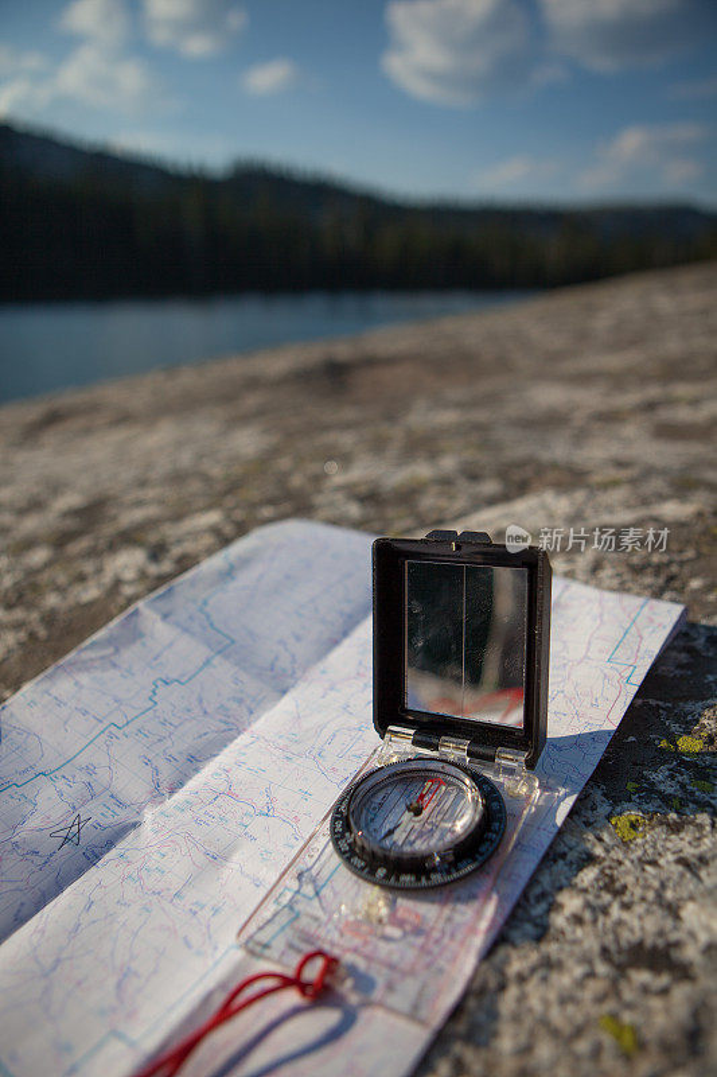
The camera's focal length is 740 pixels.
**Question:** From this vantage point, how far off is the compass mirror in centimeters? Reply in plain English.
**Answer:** The depth of the compass mirror is 26.9 centimeters.

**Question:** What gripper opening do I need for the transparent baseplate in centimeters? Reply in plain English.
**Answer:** The transparent baseplate is approximately 7.2 centimeters in width.

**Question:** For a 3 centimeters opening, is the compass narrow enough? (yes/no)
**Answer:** No

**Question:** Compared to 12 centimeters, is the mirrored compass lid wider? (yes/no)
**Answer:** No

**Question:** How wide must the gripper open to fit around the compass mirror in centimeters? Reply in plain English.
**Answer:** A gripper closing on the compass mirror needs an opening of about 4.4 centimeters.

